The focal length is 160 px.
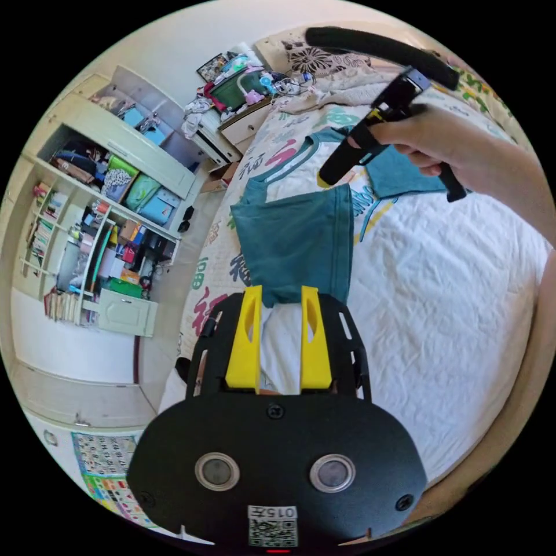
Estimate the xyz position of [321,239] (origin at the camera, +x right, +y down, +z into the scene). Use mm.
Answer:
(62, -64, 227)

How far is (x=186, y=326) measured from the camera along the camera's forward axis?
1.167ft

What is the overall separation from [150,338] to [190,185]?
1919mm

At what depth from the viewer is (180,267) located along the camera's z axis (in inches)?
56.69

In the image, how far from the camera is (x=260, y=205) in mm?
319

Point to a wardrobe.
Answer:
[133,157]

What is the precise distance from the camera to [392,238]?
0.590ft

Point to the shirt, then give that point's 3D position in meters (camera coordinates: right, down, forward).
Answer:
[301,237], at (0.034, -0.071, 0.246)

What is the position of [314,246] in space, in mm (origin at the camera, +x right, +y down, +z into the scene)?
(51, -54, 230)

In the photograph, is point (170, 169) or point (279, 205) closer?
point (279, 205)

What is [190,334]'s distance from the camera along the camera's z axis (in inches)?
13.33

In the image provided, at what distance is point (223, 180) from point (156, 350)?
1833mm

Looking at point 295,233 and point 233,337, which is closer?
point 233,337

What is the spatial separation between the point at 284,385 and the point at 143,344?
7.685 ft

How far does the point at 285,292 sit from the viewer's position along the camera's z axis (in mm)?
232

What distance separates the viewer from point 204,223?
1.43 metres

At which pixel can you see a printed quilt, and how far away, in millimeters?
(255, 168), 414 millimeters

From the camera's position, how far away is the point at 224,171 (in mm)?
1295

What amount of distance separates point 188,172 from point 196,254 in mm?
1209
